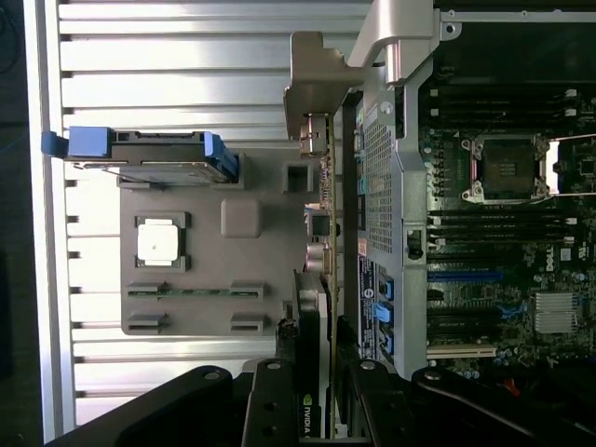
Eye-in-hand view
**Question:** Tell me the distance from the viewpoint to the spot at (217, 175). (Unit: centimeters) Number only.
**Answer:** 31.6

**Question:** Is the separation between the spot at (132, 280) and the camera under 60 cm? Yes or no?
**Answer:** Yes.

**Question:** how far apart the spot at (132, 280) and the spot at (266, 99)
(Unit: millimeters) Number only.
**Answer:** 249

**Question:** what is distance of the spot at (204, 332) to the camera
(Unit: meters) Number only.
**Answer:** 0.408

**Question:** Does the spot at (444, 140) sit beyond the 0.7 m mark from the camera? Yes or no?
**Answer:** No.

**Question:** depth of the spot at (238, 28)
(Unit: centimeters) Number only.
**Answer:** 40.2

